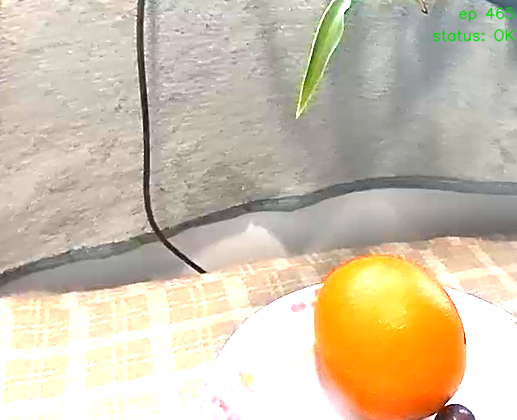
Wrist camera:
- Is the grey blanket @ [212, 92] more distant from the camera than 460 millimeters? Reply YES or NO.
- NO
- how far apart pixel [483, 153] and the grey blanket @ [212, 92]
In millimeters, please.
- 194 millimeters
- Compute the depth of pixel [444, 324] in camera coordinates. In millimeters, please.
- 182 millimeters
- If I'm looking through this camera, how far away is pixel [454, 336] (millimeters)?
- 182 millimeters
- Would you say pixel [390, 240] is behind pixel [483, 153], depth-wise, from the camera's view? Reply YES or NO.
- YES
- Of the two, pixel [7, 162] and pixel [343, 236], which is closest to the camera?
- Pixel [7, 162]
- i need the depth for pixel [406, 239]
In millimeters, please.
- 380 millimeters
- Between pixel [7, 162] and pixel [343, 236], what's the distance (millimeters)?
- 248 millimeters
